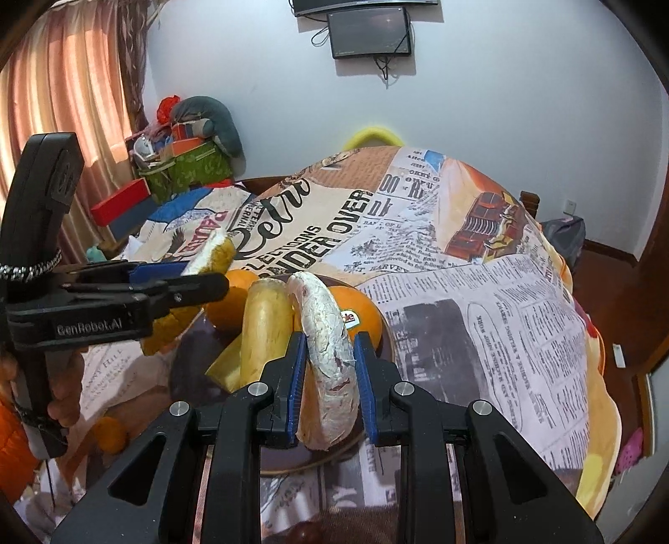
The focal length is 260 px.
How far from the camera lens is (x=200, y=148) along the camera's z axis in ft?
4.360

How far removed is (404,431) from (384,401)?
0.013 metres

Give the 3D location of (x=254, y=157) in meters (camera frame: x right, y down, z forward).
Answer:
(-0.478, -0.794, 1.538)

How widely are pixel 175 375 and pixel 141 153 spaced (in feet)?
6.143

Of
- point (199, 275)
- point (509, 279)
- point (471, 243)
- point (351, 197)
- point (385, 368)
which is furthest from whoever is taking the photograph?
point (351, 197)

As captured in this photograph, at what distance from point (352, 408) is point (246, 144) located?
1.754m

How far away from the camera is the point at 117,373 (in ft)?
0.633

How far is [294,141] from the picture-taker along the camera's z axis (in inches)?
54.88

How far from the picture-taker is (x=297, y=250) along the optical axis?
1.149 feet

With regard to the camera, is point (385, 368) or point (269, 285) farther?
point (269, 285)

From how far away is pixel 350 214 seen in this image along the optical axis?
43.1 cm

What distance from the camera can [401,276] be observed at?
0.270 meters

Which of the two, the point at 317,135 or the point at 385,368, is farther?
the point at 317,135

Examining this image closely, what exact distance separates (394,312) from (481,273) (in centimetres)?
13.1

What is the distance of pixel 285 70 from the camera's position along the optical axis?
1.096 metres

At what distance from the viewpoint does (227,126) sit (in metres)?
1.340

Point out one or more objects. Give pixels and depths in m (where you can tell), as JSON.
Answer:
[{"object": "green box", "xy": [188, 169], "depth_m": 1.278}, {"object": "grey pillow", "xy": [218, 119], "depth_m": 1.284}, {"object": "yellow ring", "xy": [374, 136]}, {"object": "dark screen", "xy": [370, 33]}]

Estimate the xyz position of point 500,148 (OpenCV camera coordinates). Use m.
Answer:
(0.918, -0.683, 1.018)
